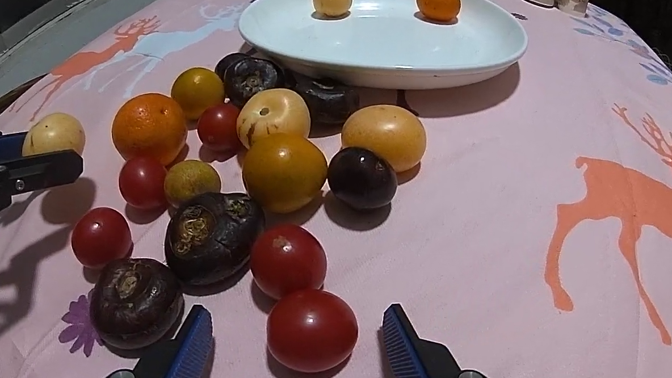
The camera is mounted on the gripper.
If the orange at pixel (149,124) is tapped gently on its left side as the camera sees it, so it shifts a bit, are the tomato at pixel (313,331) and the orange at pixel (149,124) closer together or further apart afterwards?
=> closer together
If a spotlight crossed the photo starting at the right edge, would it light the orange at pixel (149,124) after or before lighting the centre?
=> after
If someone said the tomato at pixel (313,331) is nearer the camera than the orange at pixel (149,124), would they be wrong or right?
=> right
